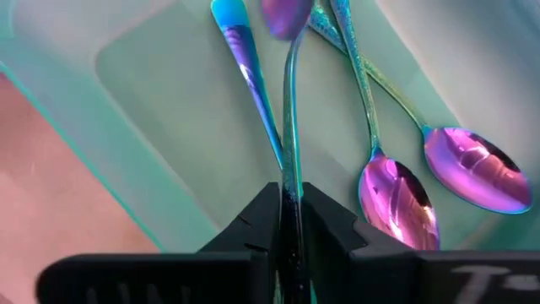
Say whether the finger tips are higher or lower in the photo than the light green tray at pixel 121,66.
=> The finger tips are lower in the photo.
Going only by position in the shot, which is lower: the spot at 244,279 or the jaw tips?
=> The spot at 244,279 is lower in the shot.
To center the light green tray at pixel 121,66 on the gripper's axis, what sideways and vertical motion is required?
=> You'd move 93mm to the left and 47mm up.
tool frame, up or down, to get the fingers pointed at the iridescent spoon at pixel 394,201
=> Move down.
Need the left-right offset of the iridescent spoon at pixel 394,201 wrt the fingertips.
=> 60mm to the right, roughly.
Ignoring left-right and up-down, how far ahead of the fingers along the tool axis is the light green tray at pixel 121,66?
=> The light green tray at pixel 121,66: 64mm.
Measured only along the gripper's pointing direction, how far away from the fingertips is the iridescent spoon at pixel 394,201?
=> That'd be 39mm.
